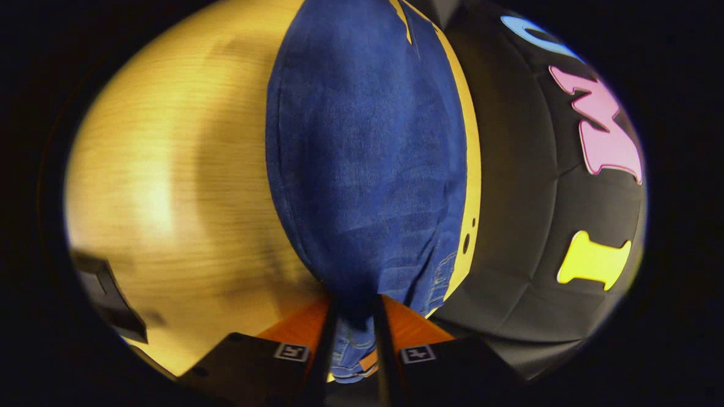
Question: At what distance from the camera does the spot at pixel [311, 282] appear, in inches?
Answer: Around 4.6 inches.

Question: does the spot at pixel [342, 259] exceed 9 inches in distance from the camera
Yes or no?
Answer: no

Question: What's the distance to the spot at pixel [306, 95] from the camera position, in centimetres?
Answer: Roughly 8.3 centimetres.

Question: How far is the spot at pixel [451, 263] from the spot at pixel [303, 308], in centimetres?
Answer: Looks like 27.5 centimetres.

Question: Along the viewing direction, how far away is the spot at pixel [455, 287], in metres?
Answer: I'd say 0.415 metres.

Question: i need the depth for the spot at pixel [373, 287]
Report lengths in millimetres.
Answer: Looks like 123 millimetres.

